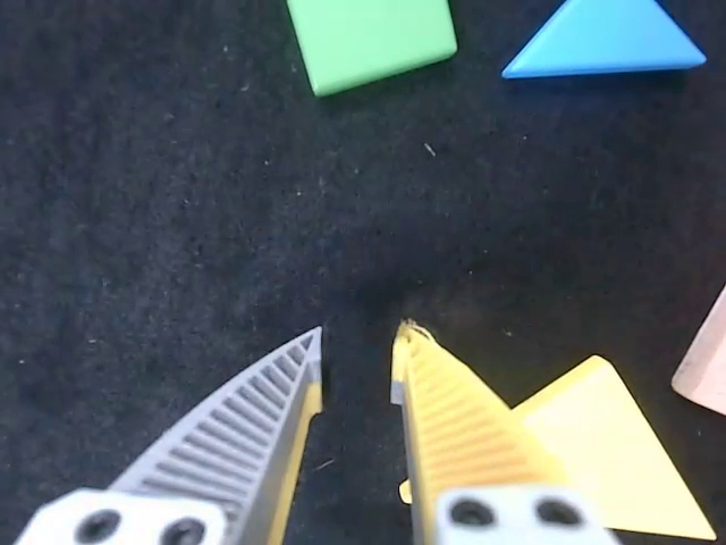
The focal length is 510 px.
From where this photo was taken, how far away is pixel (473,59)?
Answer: 13.9 cm
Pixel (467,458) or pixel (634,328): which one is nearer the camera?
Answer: pixel (467,458)
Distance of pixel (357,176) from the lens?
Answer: 14.4 cm
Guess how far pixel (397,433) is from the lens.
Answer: 15.4 cm
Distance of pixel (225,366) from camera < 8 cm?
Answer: no
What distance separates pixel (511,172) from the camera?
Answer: 14.3 cm
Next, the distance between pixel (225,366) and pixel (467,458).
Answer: 8.8 cm
